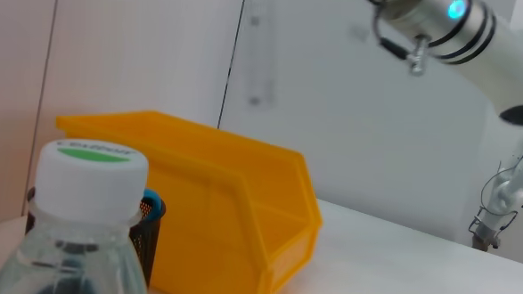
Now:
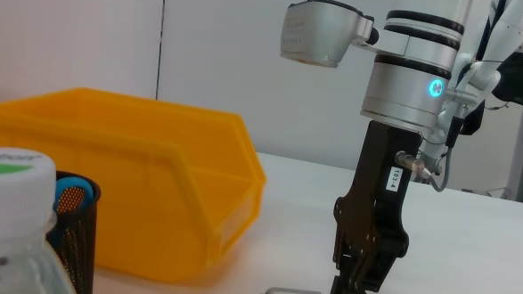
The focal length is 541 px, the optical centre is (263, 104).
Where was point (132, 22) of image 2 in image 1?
[204, 55]
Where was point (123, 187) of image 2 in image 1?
[184, 210]
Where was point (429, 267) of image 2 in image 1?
out of view
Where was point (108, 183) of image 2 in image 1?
[171, 203]
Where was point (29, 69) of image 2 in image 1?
[106, 89]
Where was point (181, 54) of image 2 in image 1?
[246, 91]
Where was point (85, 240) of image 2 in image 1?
[145, 255]
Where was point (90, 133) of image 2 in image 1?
[159, 152]
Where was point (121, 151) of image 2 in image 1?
[186, 174]
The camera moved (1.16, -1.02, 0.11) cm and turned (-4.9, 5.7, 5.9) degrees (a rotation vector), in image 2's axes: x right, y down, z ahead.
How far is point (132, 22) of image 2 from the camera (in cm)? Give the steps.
Same point in image 1: (204, 55)
Lens distortion: small
Without the rotation = (204, 55) rotated by (4.9, -5.7, -5.9) degrees = (141, 16)
Shift in x = 141 - 132 = 9 px, too small to triangulate
Depth ≈ 79.3 cm
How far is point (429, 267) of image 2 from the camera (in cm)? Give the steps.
Same point in image 1: out of view, so can't triangulate
Depth ≈ 52.3 cm
